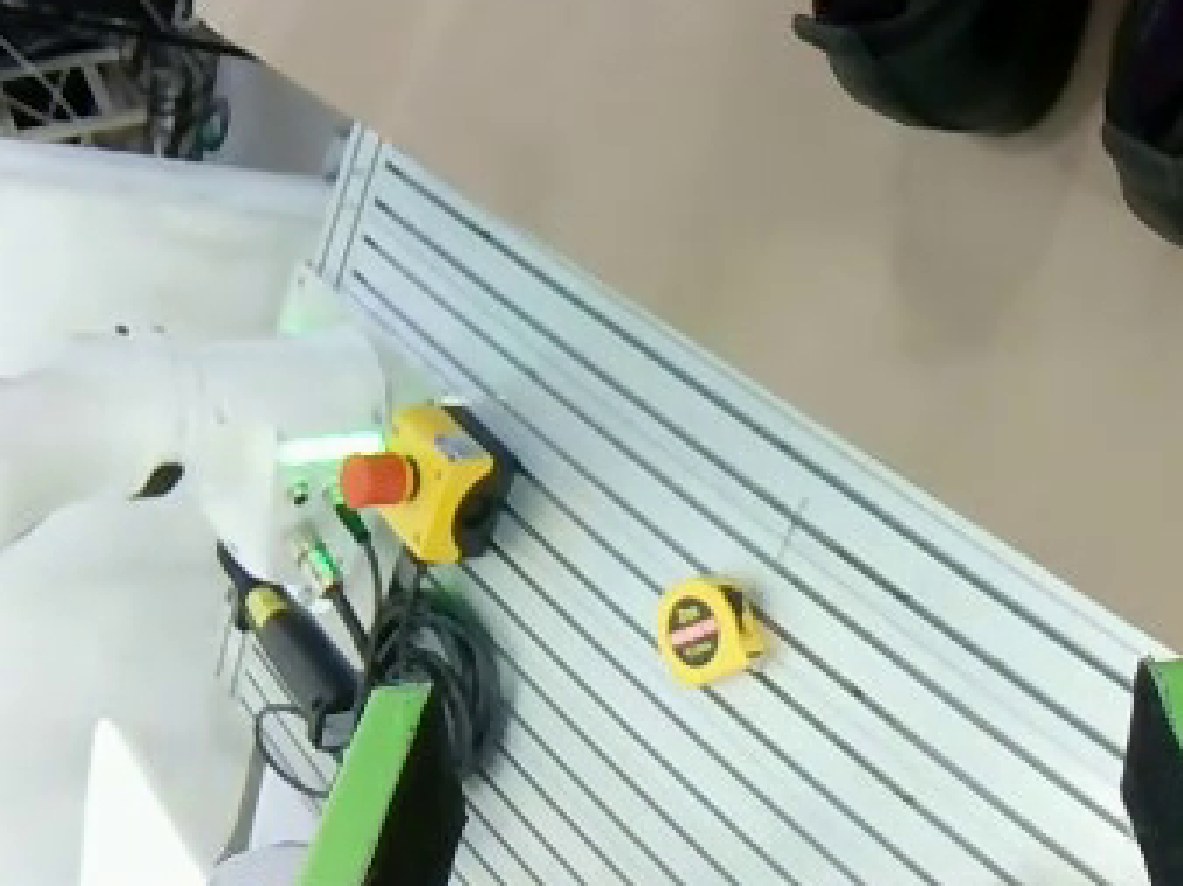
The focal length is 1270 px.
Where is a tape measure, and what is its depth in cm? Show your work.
Location: (691, 625)
Endpoints: (688, 579), (727, 677)
Span in the image = √((727 − 688)² + (677 − 579)²) = 105 px
Actual span ≈ 5.8 cm
Depth = focal length × actual span ÷ span in the image = 1270 × 5.8 ÷ 105 = 70.2 cm
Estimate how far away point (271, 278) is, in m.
2.059
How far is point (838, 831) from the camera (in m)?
0.646
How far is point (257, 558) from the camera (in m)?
0.880
